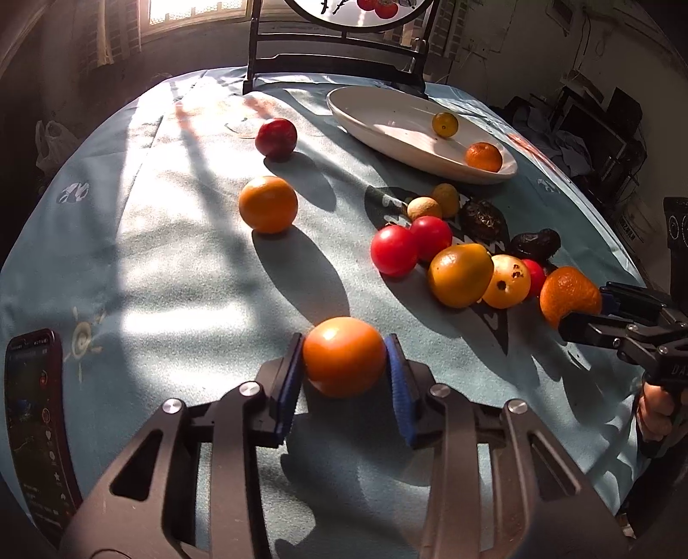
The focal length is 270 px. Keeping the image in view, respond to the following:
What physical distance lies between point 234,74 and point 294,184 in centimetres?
49.1

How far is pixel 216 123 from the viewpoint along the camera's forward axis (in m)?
0.25

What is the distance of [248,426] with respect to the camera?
63 millimetres

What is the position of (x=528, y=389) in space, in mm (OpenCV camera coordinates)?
(118, 75, 127)

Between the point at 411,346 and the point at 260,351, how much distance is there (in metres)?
0.08

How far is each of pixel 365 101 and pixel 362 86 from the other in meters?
0.03

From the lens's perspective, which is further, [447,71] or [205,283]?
[447,71]

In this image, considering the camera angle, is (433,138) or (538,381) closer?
(538,381)

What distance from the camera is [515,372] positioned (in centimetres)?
13.3

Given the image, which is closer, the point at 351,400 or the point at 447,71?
the point at 351,400

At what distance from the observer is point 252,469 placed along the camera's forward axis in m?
0.05

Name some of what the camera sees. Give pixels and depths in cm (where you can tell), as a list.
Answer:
- smooth orange (344, 361): 9.6 cm
- light blue tablecloth (172, 280): 13.4 cm
- round painted panel (336, 65): 40.4 cm
- phone (37, 430)
- dark red fruit (276, 138): 20.8 cm

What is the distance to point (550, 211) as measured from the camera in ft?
0.91

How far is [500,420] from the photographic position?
0.211ft

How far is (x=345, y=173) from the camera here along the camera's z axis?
8.61 inches

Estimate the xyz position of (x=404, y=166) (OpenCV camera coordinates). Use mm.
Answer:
(60, -106, 244)

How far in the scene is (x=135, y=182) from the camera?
0.17 meters

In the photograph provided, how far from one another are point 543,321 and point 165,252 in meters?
0.28
